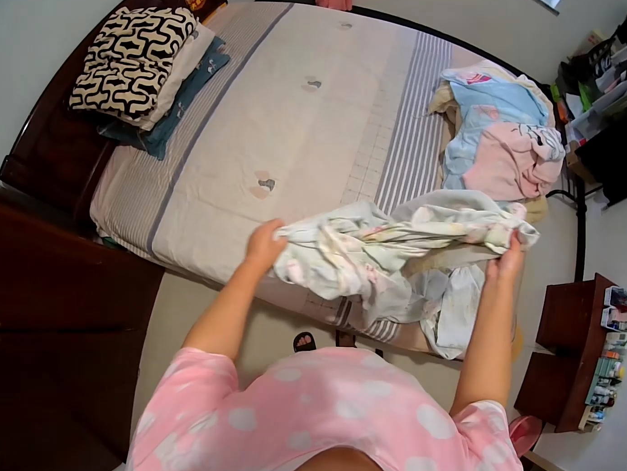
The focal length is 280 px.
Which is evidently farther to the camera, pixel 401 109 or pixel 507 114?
pixel 401 109

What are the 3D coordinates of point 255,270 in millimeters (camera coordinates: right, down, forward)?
(-114, 69, 536)

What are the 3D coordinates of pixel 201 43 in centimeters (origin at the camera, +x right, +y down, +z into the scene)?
(-55.6, -92.5, 103.3)

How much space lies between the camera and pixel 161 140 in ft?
3.880

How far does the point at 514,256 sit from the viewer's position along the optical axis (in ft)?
1.374

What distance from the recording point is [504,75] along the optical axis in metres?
0.892

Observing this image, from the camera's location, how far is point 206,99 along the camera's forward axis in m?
1.247

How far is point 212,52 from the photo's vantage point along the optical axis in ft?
3.944

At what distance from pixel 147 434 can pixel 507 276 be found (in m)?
0.571

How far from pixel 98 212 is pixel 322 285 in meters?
1.339

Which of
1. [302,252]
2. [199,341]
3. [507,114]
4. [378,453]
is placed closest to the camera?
[378,453]

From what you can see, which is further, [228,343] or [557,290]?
[557,290]

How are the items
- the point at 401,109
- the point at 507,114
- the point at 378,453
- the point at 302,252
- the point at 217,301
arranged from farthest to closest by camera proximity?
the point at 401,109 → the point at 507,114 → the point at 302,252 → the point at 217,301 → the point at 378,453

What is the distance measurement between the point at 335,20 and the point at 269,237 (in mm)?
1569

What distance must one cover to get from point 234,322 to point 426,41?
1827 mm

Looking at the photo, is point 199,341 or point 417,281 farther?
point 417,281

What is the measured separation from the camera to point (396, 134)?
1.176 meters

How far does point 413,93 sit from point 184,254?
1363 mm

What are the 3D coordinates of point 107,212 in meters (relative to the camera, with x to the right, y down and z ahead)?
(-1.068, -0.124, 1.148)

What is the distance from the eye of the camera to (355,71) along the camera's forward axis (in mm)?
1302

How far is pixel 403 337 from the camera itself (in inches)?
39.96

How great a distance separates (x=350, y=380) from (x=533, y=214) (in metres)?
1.356

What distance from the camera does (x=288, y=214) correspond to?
3.607ft
